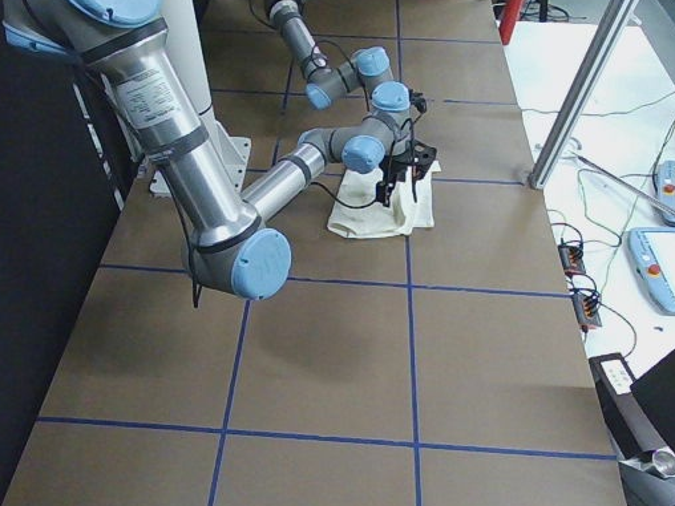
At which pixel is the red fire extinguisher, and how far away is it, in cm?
(514, 1), 196.4 cm
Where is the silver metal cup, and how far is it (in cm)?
(665, 461), 106.5 cm
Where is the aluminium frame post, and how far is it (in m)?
(581, 83), 1.166 m
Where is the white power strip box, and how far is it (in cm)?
(619, 377), 112.9 cm
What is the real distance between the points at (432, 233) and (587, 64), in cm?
52.3
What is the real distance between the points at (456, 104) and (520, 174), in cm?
38.6
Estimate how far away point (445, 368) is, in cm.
110.4
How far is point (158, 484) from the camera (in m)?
0.96
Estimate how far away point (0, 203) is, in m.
0.93
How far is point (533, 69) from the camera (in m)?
1.98
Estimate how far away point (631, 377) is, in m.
1.12
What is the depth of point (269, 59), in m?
1.84
